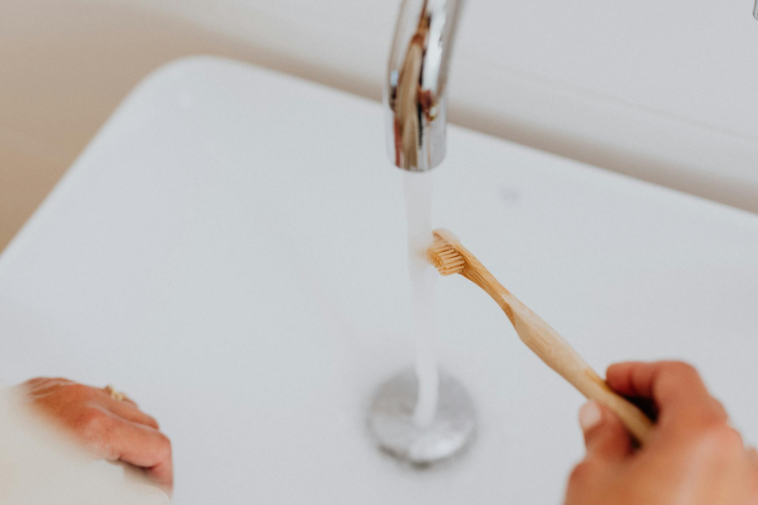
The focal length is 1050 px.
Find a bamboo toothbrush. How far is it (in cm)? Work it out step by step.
Pixel: (536, 331)
Edges: (434, 238), (648, 434)
Apparent size = sqrt((648 - 434)^2 + (434 - 238)^2) = 290 px
True size: about 13.5 cm
Distance = focal length * true size / apparent size = 1050 * 13.5 / 290 = 48.9 cm
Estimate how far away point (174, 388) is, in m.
0.652
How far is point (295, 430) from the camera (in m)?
0.650
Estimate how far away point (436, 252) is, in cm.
55.5
